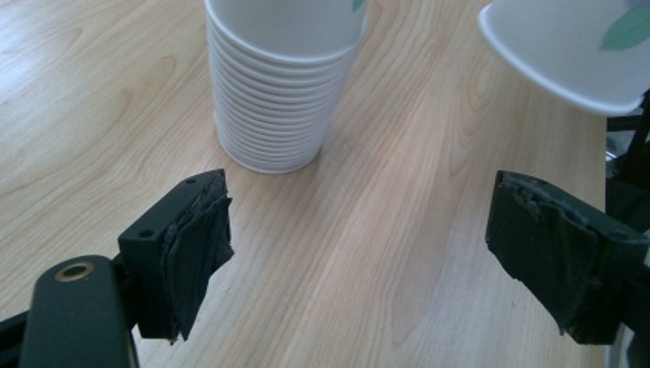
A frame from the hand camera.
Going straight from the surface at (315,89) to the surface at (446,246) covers 14 cm.
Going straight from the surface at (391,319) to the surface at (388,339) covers 1 cm.
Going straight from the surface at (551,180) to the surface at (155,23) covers 33 cm.
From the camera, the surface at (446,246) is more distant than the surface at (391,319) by 3 cm.
